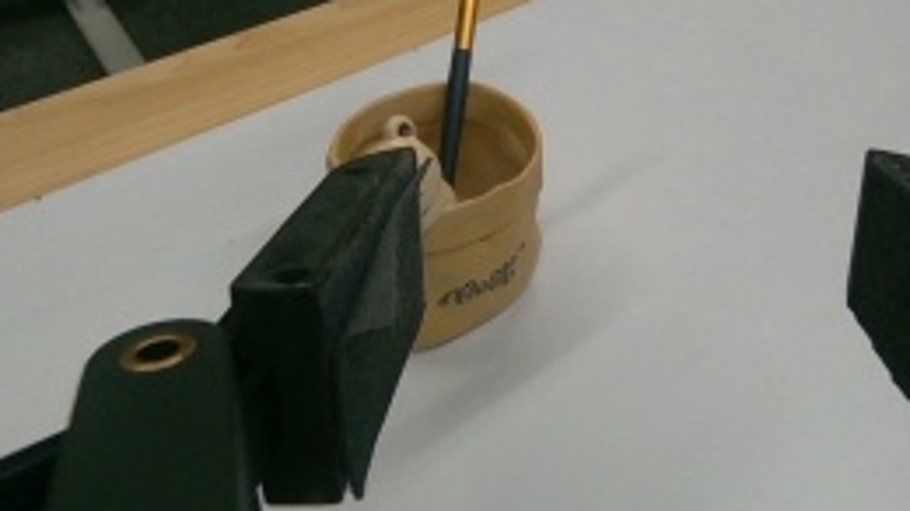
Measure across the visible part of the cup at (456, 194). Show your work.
Real size ≈ 9.3 cm
Opposite edges: (405, 92), (510, 302)
Size in pixels = √((510 − 405)² + (302 − 92)²) = 235 px
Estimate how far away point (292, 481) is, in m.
0.073
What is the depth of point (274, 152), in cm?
37.5
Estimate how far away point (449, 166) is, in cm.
28.3
